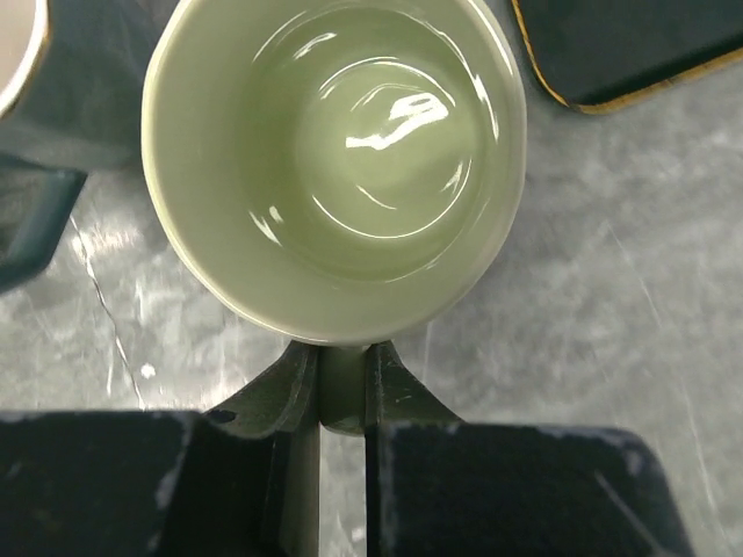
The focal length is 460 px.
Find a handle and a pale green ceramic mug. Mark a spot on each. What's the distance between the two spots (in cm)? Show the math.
Handle: pixel (37, 237), depth: about 15.9 cm
Pale green ceramic mug: pixel (333, 145), depth: about 13.7 cm
Offset across the image: about 10.9 cm
Depth offset = 15.9 - 13.7 = 2.2 cm
Distance = sqrt(offset across the image^2 + depth offset^2) = sqrt(10.9^2 + 2.2^2) = 11.1 cm
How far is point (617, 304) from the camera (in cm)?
24.2
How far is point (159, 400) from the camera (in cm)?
22.8
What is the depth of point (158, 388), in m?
0.227
